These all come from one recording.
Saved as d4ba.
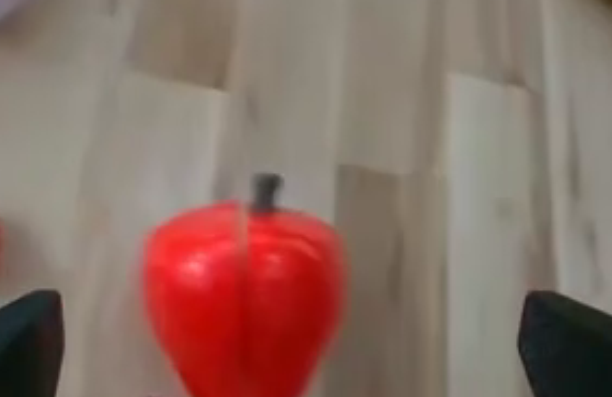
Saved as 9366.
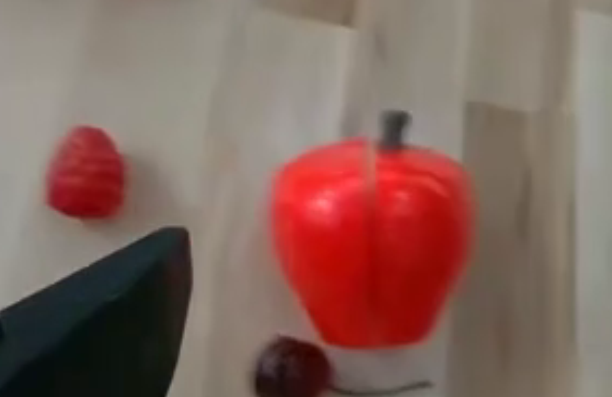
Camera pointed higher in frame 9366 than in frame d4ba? no
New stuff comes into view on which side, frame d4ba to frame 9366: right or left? left
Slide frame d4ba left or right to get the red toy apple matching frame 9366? right
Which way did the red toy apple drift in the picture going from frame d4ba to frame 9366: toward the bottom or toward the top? toward the top
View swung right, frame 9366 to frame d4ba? yes
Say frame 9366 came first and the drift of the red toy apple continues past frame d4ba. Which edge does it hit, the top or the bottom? the bottom
